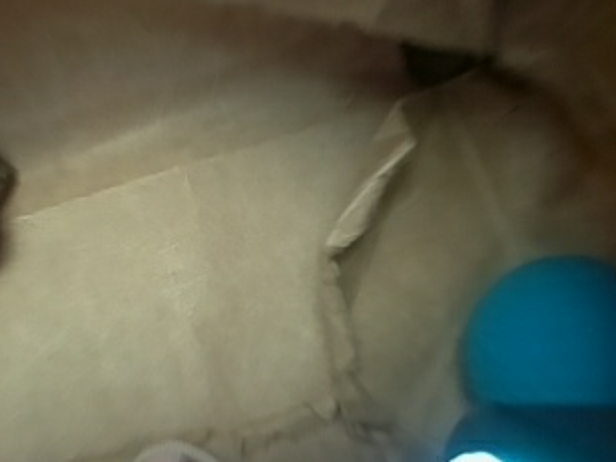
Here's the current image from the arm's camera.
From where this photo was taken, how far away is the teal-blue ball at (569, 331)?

Approximately 13.7 cm

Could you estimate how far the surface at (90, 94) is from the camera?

Approximately 14.9 cm

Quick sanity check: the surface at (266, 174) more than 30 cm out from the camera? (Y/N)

N

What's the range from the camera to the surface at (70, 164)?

Approximately 15.1 cm

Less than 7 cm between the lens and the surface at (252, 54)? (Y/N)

N

